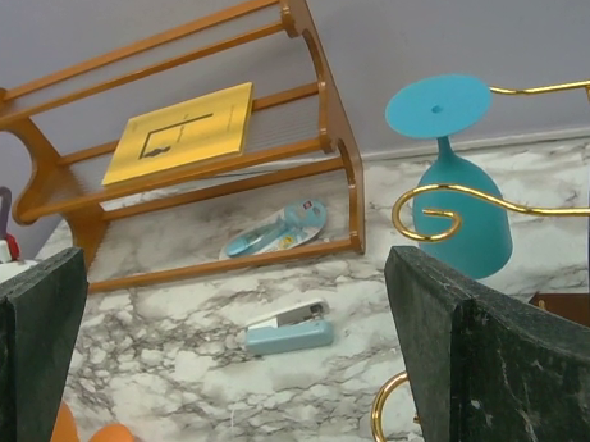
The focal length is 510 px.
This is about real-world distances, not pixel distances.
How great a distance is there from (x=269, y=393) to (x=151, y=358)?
0.609 ft

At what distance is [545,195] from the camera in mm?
622

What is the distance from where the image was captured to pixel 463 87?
37.8 centimetres

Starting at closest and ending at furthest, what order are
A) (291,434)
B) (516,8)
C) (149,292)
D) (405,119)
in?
(405,119) < (291,434) < (516,8) < (149,292)

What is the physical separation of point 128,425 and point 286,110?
0.44 metres

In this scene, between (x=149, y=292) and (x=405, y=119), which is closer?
(x=405, y=119)

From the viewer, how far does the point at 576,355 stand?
0.07 metres

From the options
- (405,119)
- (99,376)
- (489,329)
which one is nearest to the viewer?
(489,329)

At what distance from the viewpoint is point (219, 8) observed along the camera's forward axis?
67.2 cm

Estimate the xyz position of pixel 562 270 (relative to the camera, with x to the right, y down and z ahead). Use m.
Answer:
(0.279, 0.051, 0.548)

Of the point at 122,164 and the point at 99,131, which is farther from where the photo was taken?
the point at 99,131

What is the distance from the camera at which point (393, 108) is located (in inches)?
15.27

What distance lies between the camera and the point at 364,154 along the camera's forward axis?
0.79 metres

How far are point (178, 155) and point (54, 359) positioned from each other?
0.56 m

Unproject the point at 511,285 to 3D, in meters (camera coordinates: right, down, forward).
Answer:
(0.230, 0.068, 0.557)

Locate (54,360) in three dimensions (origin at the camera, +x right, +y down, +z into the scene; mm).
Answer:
(-59, 34, 121)

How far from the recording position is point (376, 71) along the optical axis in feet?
2.27

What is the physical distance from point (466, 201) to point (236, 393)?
0.34 metres

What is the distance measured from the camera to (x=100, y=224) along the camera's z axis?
885 mm

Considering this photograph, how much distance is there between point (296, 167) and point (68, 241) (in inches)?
18.30

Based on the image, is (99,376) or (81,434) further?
(99,376)

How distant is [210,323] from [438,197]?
1.213 ft

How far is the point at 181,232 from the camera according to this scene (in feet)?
2.69
